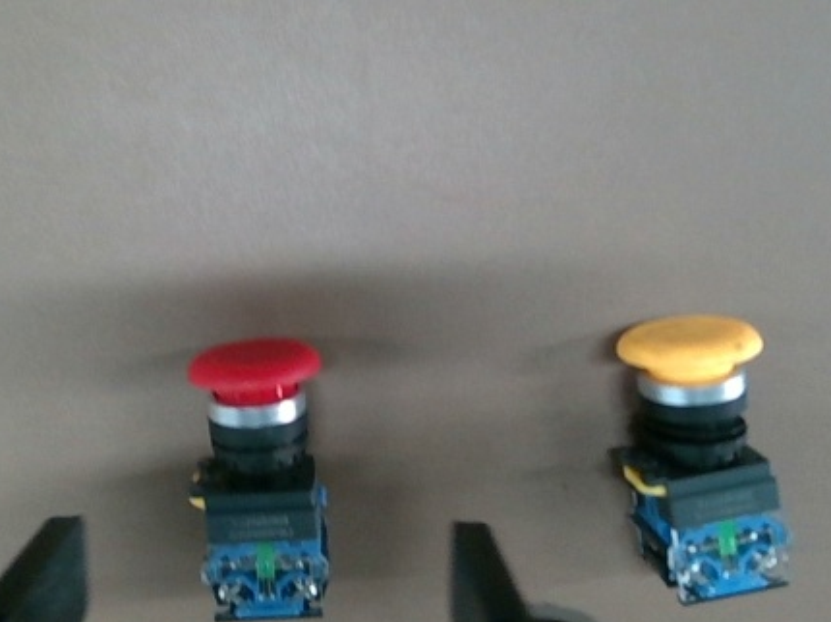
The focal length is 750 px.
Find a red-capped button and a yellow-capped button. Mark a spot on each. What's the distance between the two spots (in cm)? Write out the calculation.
Red-capped button: at (261, 371), depth ~ 21.2 cm
Yellow-capped button: at (687, 348), depth ~ 21.3 cm
Gap across the image ~ 12.2 cm
Depth gap = 21.3 - 21.2 = 0.1 cm
Total distance = sqrt(gap across the image**2 + depth gap**2) = sqrt(12.2**2 + 0.1**2) = 12.2 cm
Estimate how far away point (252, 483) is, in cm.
21.8
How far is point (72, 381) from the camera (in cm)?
23.9
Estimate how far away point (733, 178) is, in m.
0.235
